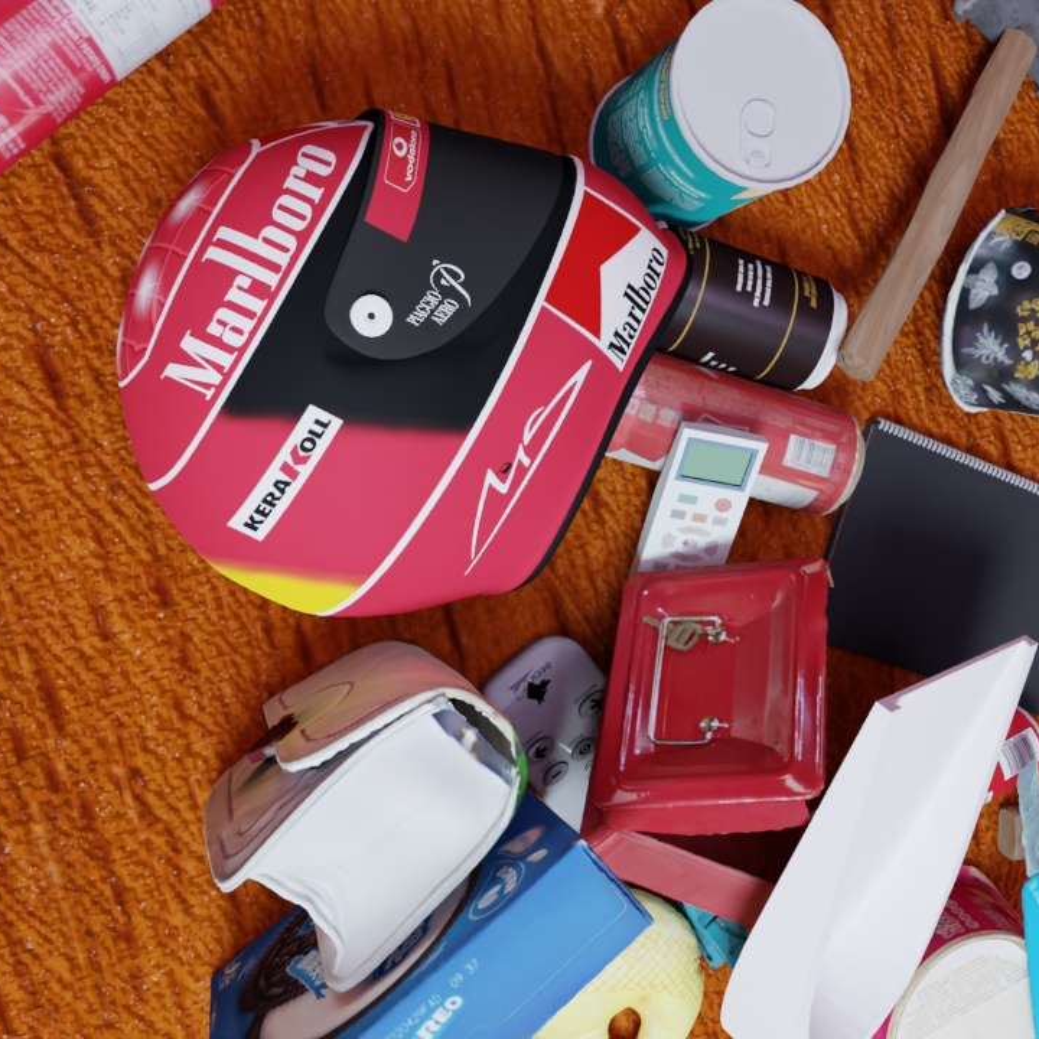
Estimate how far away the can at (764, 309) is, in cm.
78.7
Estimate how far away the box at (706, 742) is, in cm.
75.1
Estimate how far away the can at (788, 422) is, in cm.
79.2
